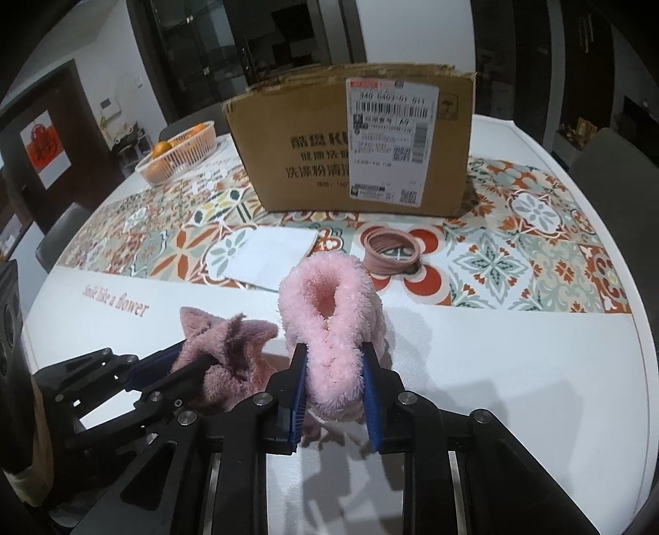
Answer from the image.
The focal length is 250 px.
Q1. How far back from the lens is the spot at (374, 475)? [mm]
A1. 122mm

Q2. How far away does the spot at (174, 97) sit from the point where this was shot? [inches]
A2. 50.8in

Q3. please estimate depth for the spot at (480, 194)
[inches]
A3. 10.4in

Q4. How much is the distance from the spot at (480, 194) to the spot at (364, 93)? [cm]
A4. 19.4cm

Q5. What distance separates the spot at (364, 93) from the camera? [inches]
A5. 6.3in

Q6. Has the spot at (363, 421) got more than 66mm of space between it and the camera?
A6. Yes

